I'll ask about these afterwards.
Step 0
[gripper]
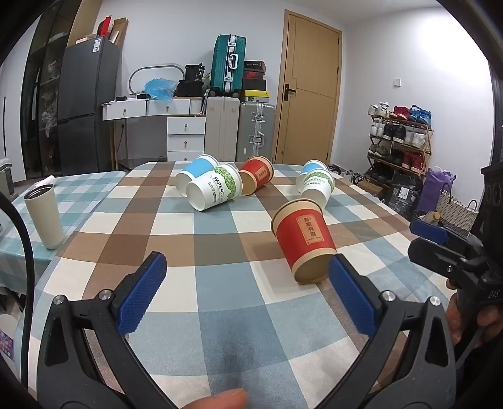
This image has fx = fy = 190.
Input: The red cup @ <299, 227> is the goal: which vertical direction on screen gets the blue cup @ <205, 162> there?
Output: Down
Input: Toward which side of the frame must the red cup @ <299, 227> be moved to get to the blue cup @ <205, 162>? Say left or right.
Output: Left
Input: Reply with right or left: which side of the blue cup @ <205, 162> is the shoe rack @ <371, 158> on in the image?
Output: Right
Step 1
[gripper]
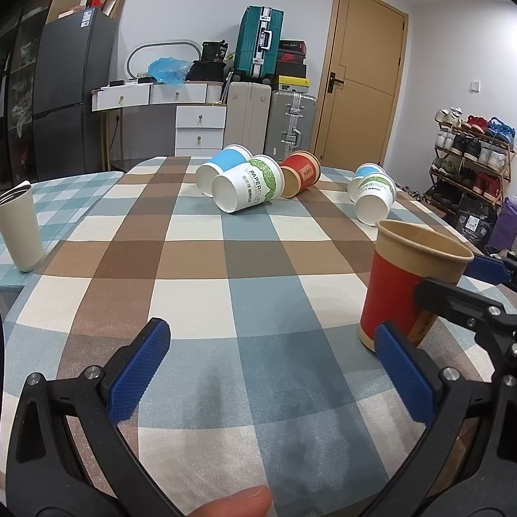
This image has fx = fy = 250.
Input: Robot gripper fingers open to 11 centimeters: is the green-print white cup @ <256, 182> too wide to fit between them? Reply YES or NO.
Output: NO
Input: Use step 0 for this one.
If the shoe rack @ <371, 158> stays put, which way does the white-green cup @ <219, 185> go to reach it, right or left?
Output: Right
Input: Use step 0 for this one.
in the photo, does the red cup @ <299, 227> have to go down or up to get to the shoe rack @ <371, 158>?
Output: Up
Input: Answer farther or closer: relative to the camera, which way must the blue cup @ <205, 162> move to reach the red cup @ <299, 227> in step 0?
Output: Closer
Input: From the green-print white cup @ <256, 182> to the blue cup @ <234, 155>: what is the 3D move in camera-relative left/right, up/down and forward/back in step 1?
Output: 4.0 centimeters left; 6.3 centimeters up; 5.2 centimeters forward
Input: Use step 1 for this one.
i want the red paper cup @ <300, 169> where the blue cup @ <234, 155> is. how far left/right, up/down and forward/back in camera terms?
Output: 10.8 centimeters left; 1.9 centimeters up; 1.9 centimeters back
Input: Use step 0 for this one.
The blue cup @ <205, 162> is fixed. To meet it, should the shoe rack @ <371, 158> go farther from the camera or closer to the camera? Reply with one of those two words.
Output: Closer
